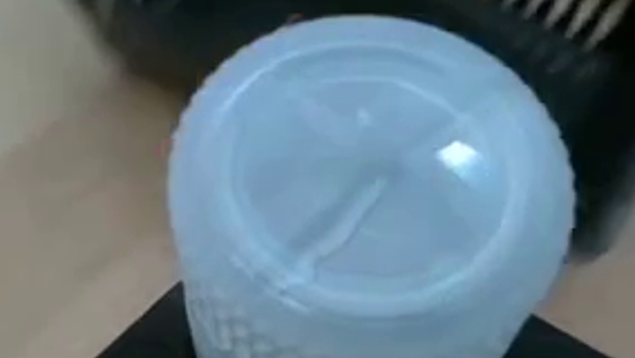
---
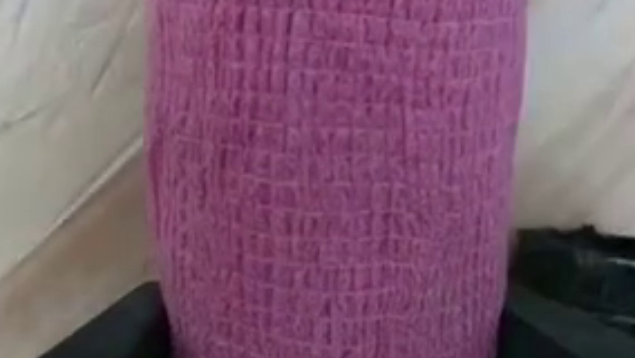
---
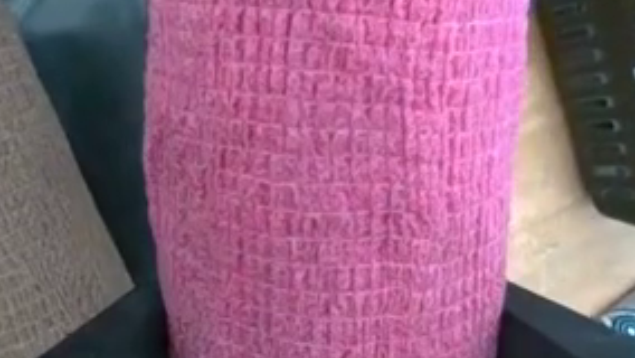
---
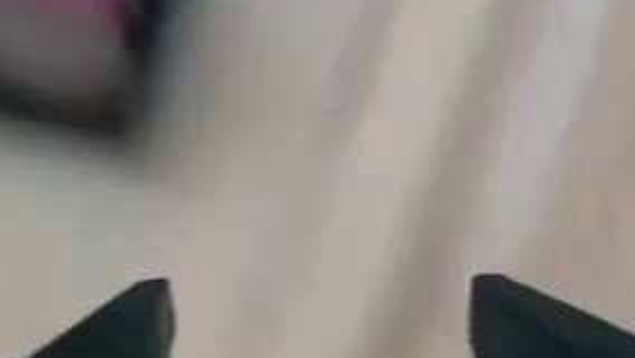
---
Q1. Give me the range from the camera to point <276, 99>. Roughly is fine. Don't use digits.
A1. thirty-two centimetres

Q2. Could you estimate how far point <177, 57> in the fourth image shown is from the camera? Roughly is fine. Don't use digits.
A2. thirty-three centimetres

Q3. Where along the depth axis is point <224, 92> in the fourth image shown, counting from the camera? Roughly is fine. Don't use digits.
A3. thirty-two centimetres

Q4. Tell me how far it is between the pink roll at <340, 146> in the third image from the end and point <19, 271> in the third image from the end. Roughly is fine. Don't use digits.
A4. seven centimetres

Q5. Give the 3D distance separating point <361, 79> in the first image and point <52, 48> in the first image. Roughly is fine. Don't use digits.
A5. eighteen centimetres

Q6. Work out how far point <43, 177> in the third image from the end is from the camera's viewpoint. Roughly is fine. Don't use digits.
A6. twelve centimetres

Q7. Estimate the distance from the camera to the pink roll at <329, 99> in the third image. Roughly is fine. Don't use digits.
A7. seven centimetres

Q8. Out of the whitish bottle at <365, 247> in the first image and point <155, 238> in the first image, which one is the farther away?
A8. point <155, 238> in the first image

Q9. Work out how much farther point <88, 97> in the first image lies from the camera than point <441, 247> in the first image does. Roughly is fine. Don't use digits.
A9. fifteen centimetres

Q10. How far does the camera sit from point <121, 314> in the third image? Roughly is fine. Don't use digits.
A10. nine centimetres

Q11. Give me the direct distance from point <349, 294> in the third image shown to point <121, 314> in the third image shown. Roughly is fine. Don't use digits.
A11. three centimetres

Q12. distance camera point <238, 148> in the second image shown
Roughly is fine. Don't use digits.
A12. eight centimetres

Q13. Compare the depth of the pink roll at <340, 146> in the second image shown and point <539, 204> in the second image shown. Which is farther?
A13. point <539, 204> in the second image shown

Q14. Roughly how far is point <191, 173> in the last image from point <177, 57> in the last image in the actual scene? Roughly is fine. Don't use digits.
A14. five centimetres

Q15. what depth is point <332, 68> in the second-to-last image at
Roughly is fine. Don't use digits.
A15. seven centimetres

